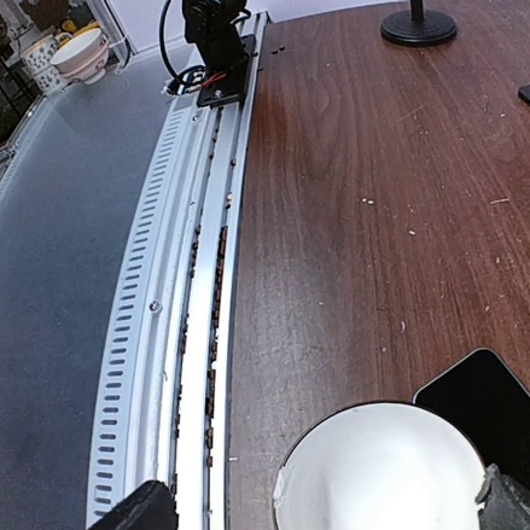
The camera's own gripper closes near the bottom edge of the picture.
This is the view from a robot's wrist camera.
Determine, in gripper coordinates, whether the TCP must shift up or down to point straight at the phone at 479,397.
Down.
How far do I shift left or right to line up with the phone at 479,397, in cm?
10.5 cm to the right.
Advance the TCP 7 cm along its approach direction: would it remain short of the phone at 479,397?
Yep.
